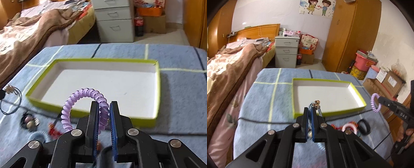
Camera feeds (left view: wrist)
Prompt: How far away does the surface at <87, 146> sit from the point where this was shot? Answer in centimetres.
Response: 7.0 centimetres.

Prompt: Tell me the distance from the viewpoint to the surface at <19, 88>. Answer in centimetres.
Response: 35.9 centimetres.

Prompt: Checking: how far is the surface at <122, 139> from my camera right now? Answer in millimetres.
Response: 72 millimetres.

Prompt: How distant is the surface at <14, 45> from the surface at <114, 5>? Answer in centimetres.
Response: 96.2 centimetres.

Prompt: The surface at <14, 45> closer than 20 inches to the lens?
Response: No.

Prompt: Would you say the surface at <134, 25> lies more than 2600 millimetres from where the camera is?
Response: No.

